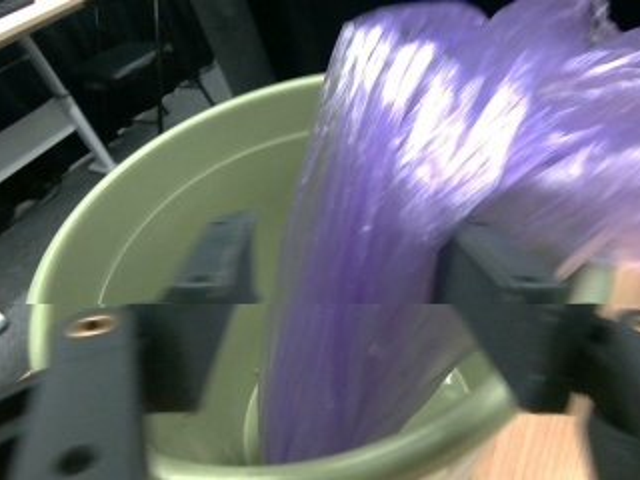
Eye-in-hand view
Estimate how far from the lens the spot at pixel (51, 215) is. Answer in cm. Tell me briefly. The spot at pixel (51, 215) is at a depth of 183.0 cm.
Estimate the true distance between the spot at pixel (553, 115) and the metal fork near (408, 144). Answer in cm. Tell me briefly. There isn't a metal fork in this view.
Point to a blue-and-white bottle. I can't spot any blue-and-white bottle.
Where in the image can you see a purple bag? (447, 131)
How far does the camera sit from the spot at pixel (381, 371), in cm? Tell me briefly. In this image, the depth of the spot at pixel (381, 371) is roughly 12.5 cm.
